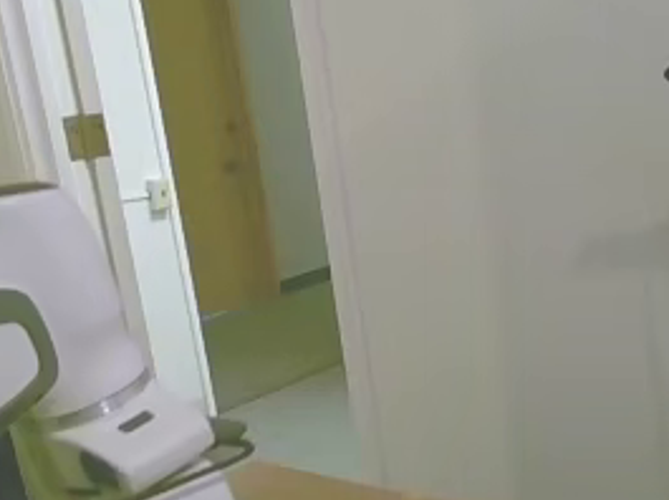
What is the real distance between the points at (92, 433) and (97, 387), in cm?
2.7
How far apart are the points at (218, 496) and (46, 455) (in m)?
0.108
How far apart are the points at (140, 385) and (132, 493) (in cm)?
7.3
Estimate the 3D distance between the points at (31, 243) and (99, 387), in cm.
9.3
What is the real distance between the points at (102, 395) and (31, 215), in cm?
11.1
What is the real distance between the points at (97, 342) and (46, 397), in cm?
4.7
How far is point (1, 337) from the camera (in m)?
0.520
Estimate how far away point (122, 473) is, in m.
0.561
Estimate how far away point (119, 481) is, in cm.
56.5
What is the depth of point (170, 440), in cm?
57.6
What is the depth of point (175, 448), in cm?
57.3
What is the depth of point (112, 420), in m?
0.590
